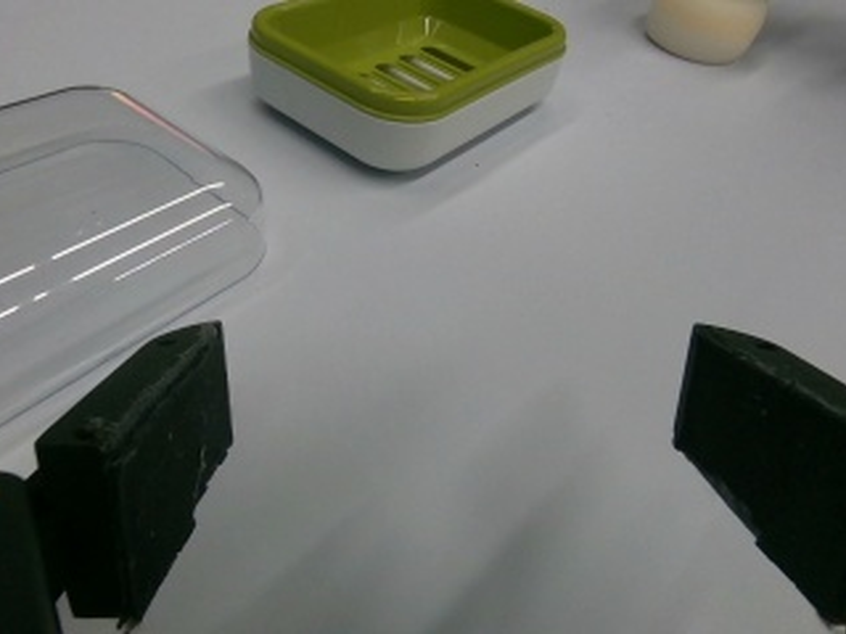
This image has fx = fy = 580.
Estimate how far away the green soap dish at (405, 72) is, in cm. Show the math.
Physical size ~ 13.5 cm
Opposite edges: (255, 84), (551, 84)
Apparent size = 551 - 255 = 296 px
Depth = focal length * physical size / apparent size = 580 * 13.5 / 296 = 26.5 cm
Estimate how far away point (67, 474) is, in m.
0.062
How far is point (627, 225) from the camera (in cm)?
23.8
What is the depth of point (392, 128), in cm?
21.3
